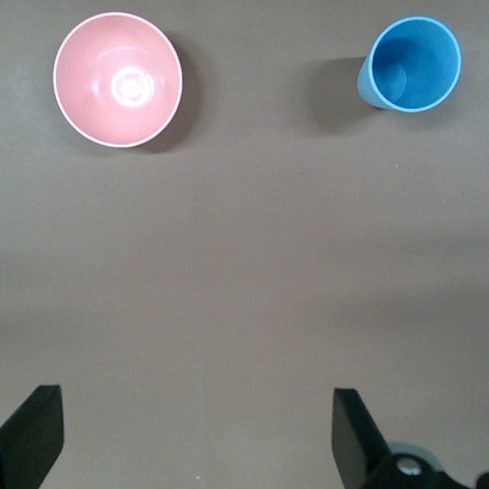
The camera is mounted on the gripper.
**Question:** More than 66 mm wide: is that true of the pink bowl?
**Answer:** Yes

